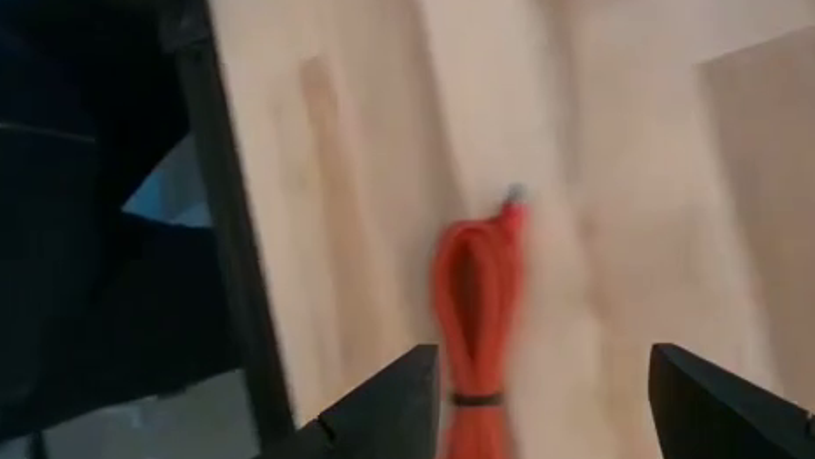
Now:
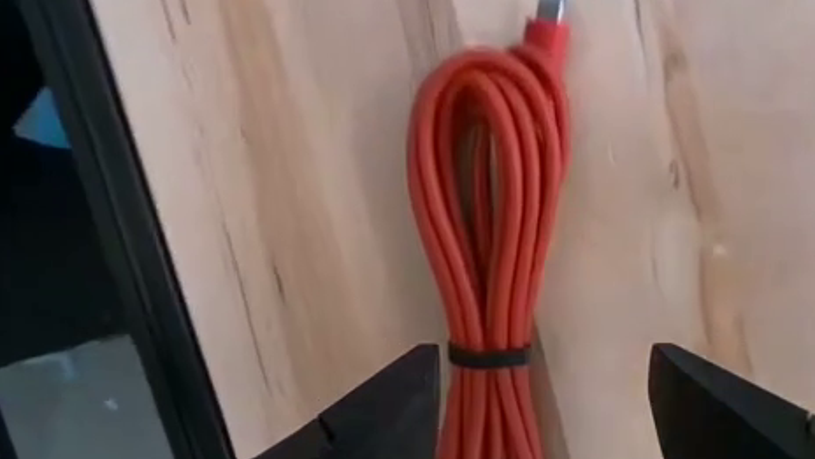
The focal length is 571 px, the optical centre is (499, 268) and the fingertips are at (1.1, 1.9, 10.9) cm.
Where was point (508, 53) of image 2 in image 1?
[489, 223]
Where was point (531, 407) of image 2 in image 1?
[501, 443]
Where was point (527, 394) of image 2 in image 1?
[499, 434]
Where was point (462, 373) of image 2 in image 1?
[458, 411]
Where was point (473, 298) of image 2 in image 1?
[467, 359]
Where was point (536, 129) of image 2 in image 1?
[504, 266]
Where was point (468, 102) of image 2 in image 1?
[466, 249]
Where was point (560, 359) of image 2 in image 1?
[521, 417]
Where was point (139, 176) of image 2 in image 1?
[260, 282]
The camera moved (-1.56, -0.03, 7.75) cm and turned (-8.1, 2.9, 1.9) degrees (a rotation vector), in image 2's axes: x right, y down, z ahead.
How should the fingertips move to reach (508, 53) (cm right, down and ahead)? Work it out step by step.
Match in image 1: (489, 223)
Lens distortion: small
Without the rotation = (489, 223) rotated by (8.1, -2.9, -1.9) degrees = (457, 141)
Disparity in y = 141 − 53 = 88 px
Pixels from centre = 141 − 268 = -127 px
Depth = (focal length × move down − pixels from centre × move ahead) ÷ disparity = (571 × (-0.03) − (-127) × 7.75) ÷ 88 = (-17.13 − (-984.25)) ÷ 88 = 967.12 ÷ 88 = 11.0 cm
Right of the camera = (x − centre x) × depth ÷ focal length = (508 − 499) × 11.0 ÷ 571 = 0.2 cm
Down from the camera = (y − centre y) × depth ÷ focal length = (53 − 268) × 11.0 ÷ 571 = -4.1 cm
Offset = (right, down, depth) − fingertips = (0.2, -4.1, 11.0) − (1.1, 1.9, 10.9) = (-0.9, -6.0, 0.1) cm
Would closing now pinch that exact spot? no
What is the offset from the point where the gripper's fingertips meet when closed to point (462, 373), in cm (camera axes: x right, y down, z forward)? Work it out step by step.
Match in image 1: (458, 411)
Lens distortion: small
Without the rotation = (458, 411) rotated by (8.1, -2.9, -1.9) degrees = (434, 330)
Disparity in y = 330 − 373 = -43 px
Pixels from centre = 330 − 268 = 62 px
Depth = (focal length × move down − pixels from centre × move ahead) ÷ disparity = (571 × (-0.03) − 62 × 7.75) ÷ (-43) = (-17.13 − 480.5) ÷ (-43) = -497.63 ÷ (-43) = 11.6 cm
Right of the camera = (x − centre x) × depth ÷ focal length = (462 − 499) × 11.6 ÷ 571 = -0.8 cm
Down from the camera = (y − centre y) × depth ÷ focal length = (373 − 268) × 11.6 ÷ 571 = 2.1 cm
Offset = (right, down, depth) − fingertips = (-0.8, 2.1, 11.6) − (1.1, 1.9, 10.9) = (-1.9, 0.2, 0.7) cm
Would closing now pinch that exact spot? maybe
